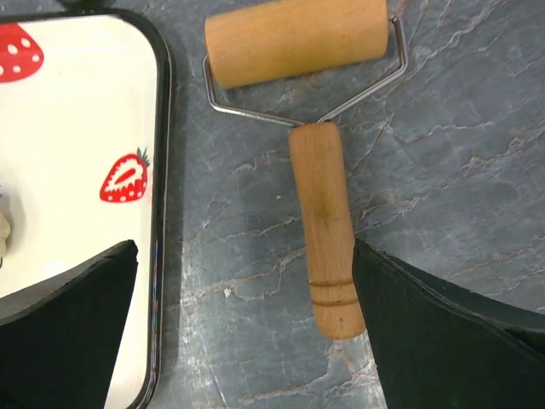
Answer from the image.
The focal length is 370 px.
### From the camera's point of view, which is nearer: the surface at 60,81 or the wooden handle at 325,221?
the wooden handle at 325,221

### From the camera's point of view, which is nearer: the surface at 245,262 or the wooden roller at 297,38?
the wooden roller at 297,38

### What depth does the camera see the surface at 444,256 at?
21.5 cm

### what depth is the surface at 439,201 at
21.6 cm

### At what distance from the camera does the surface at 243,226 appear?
22.8 cm

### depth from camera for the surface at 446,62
21.8 cm

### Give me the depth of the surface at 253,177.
22.8 cm

